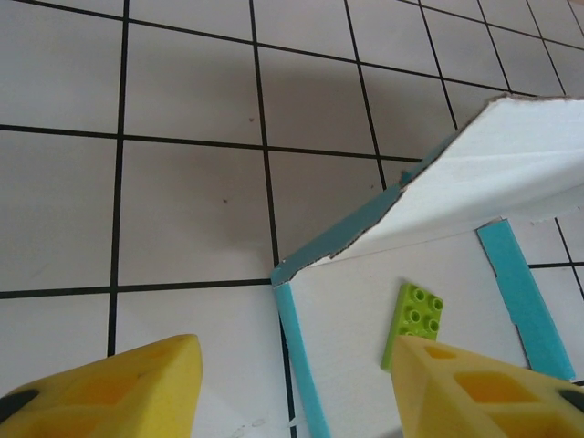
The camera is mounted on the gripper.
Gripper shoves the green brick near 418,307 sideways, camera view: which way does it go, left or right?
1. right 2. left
1. right

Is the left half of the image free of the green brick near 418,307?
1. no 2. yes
2. yes

